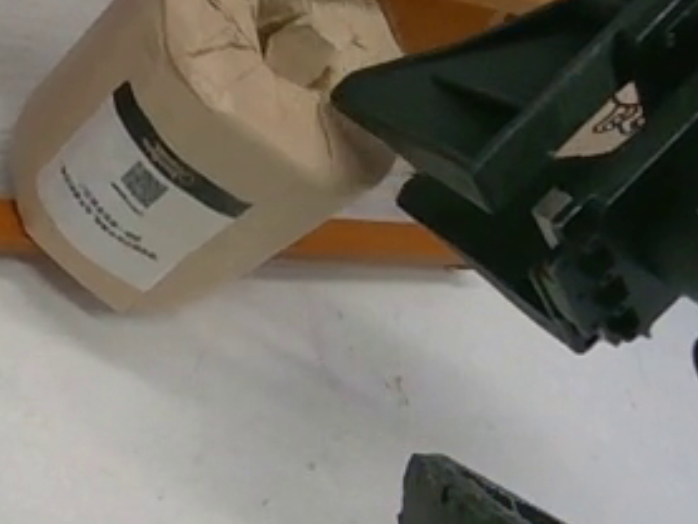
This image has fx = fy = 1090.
distance from camera to the point at 374,288? Answer: Around 22.1in
Tell me the distance from the camera to the point at 512,99. Answer: Around 12.8in
In terms of distance to the camera, which is greater: the point at 112,11 or the point at 696,89? Answer: The point at 112,11
depth check: the point at 404,41 vs the point at 487,374, which is farther Answer: The point at 487,374
Tell me the distance from the camera to the point at 691,222. Answer: Around 12.5in
